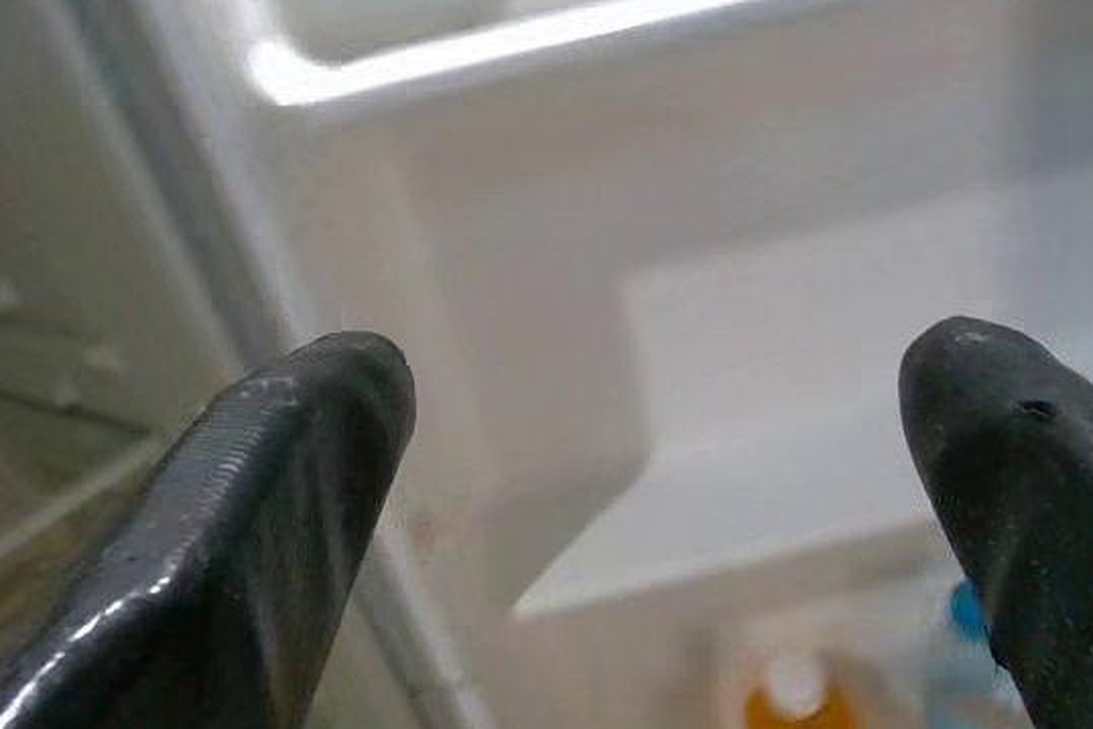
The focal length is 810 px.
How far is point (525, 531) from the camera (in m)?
0.36
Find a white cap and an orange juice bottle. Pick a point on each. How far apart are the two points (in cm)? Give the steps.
White cap: at (793, 673), depth ≈ 45.9 cm
Orange juice bottle: at (801, 727), depth ≈ 44.1 cm
Difference across the image ≈ 2.3 cm
Depth difference = 45.9 − 44.1 = 1.8 cm
Straight-line distance = √(difference across the image² + depth difference²) = √(2.3² + 1.8²) = 2.9 cm
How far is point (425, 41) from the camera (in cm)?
23.4
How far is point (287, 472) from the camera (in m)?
0.07
